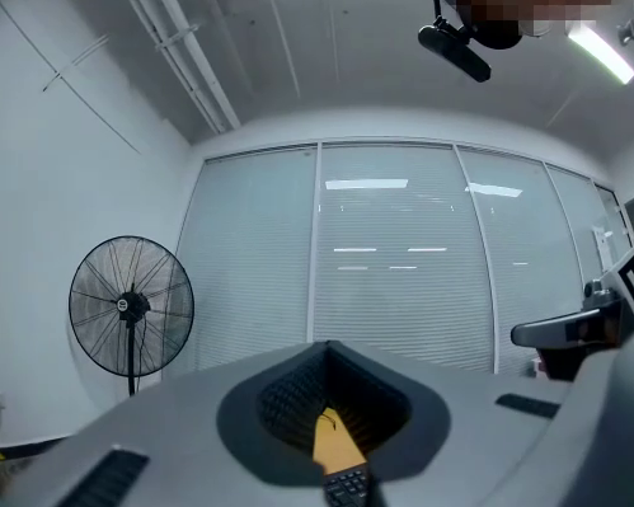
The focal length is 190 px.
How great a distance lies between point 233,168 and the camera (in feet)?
4.101

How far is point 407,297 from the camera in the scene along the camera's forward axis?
0.910 meters

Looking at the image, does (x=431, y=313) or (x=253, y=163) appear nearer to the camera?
(x=431, y=313)

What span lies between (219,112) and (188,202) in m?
0.733

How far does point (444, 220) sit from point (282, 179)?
40.13 inches

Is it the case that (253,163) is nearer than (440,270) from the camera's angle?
No

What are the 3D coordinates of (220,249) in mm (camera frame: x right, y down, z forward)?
(-595, -24, 1116)

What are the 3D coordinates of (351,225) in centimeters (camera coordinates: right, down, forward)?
(19.2, -15.7, 105.5)

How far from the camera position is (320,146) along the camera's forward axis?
3.933 feet

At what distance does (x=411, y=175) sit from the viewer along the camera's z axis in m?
1.076

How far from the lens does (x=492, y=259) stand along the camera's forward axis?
0.865 meters

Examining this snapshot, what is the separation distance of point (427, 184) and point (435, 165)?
179 mm

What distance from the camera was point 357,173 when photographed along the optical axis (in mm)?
1128

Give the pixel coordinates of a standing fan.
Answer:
(130, 304)

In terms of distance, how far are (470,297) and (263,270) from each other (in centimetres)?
115.3

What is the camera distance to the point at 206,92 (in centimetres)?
99.3

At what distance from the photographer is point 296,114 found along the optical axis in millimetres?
1300
